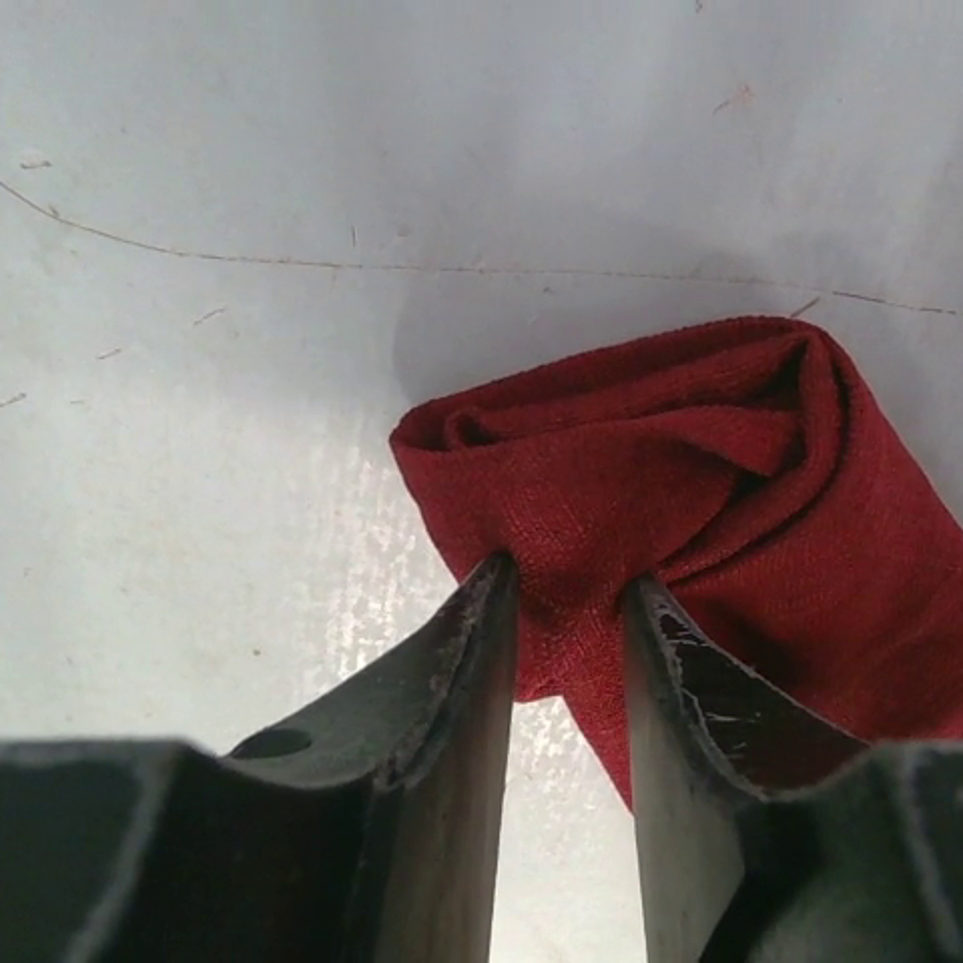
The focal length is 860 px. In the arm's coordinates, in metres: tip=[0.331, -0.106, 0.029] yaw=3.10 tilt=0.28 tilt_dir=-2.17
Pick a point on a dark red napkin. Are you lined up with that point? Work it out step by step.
Dark red napkin: pixel (689, 456)
Spot straight below the gripper: (563, 588)
Offset right in the picture ≈ 0.021 m
Offset up in the picture ≈ 0.024 m
Picture right, in the arm's axes = (cos(yaw), sin(yaw)) = (cos(3.10), sin(3.10)) = (-0.999, 0.042)
Picture up, in the arm's axes = (-sin(yaw), cos(yaw)) = (-0.042, -0.999)
Move = offset right * picture right + offset up * picture up = 0.021 * (-0.999, 0.042) + 0.024 * (-0.042, -0.999) = (-0.022, -0.023) m
Goal = tip + move = (0.331, -0.106) + (-0.022, -0.023) = (0.309, -0.129) m
Length of the move = sqrt((-0.022)^2 + (-0.023)^2) = 0.032 m
Lined up (within 0.02 m)? 0.032 >= 0.02, so no
